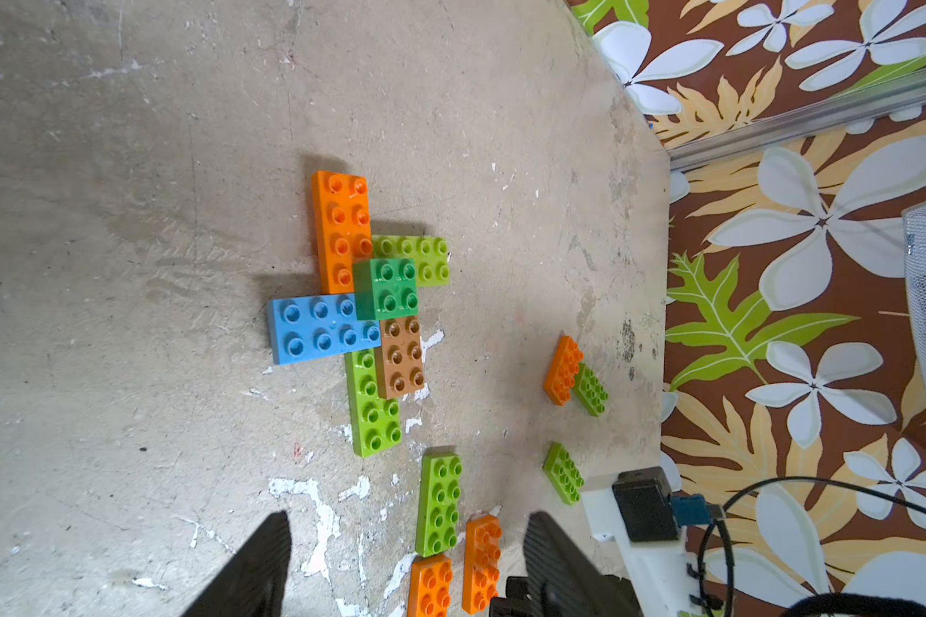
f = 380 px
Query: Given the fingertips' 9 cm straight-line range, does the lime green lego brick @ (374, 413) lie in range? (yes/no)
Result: No.
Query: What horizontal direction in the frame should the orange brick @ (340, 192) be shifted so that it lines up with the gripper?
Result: Right.
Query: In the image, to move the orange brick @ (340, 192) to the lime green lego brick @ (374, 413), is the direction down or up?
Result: Down.
